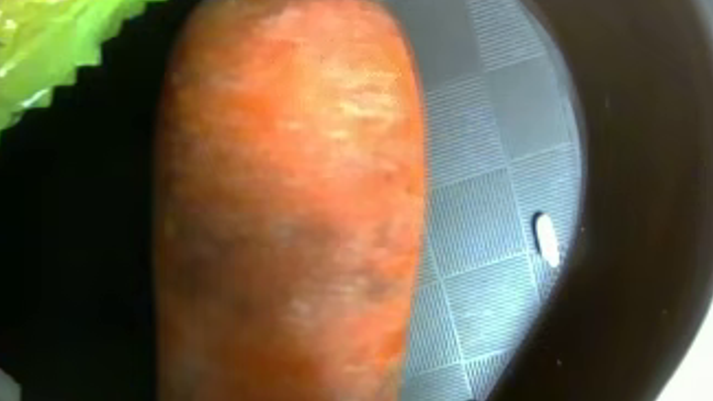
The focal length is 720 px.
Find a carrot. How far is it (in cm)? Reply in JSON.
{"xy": [292, 141], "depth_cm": 6.6}
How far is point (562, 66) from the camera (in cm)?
9.0
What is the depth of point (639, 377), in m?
0.09
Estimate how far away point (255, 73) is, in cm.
6.5
